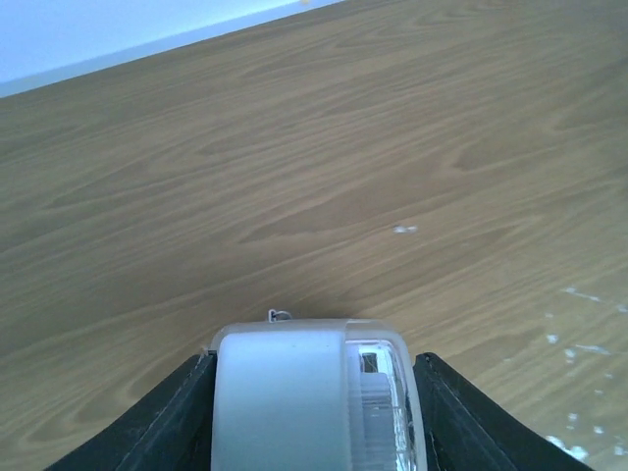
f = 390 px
how about the metronome near (309, 397), is it farther than 16 cm from the camera
True or false? Answer: false
Need to know the nearer one: point (350, 444) or point (597, 197). Answer: Should be point (350, 444).
What's the z-distance of point (136, 128) from the camera? [cm] Answer: Point (136, 128) sits about 33.6 cm away.
Please report the distance between the lens and point (617, 293). [cm] Answer: Point (617, 293) sits about 29.6 cm away.
Work out how far point (121, 183) is from the camera's viewpoint. [cm] Answer: Approximately 31.5 cm.
Find the depth of point (428, 123). [cm] Answer: Maybe 35.2 cm.
